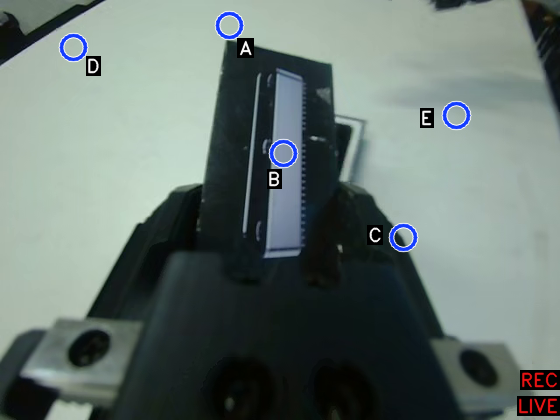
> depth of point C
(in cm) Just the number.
22.2
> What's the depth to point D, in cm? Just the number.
44.6
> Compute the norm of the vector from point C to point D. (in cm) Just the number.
60.1
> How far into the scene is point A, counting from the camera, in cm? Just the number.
47.7
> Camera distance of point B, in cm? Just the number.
10.7
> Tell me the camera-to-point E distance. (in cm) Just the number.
29.9
